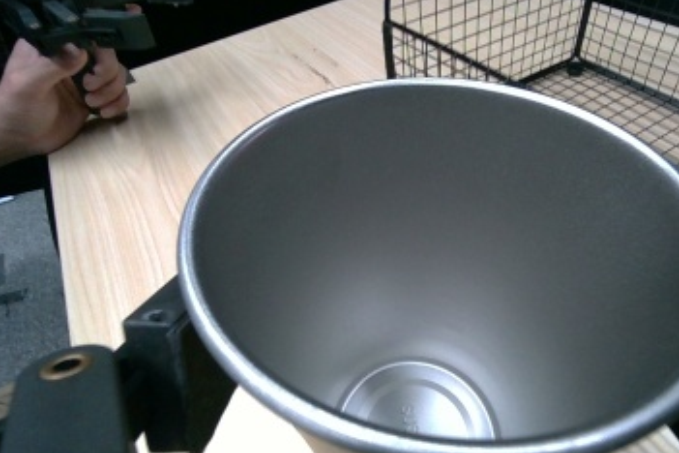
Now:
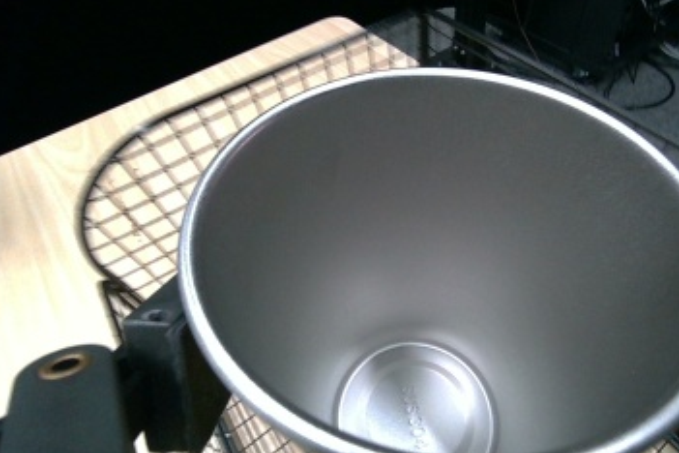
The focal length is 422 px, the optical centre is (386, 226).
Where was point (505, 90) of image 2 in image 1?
moved
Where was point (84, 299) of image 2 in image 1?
hidden
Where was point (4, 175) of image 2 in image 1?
[208, 56]
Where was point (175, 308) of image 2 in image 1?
on the gripper
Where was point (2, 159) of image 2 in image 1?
[203, 48]
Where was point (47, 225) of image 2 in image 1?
[252, 80]
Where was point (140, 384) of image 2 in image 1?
on the gripper
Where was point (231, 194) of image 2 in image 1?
on the gripper
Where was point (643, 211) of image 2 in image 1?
on the gripper
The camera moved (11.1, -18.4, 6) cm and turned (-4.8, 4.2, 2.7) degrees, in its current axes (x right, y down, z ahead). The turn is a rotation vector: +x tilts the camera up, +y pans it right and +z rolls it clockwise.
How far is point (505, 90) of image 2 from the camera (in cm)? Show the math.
In image 1: it moved, so can't triangulate
Depth by eye ≈ 8.3 cm
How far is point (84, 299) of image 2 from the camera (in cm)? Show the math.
In image 1: hidden, so can't triangulate
Depth by eye ≈ 31.5 cm
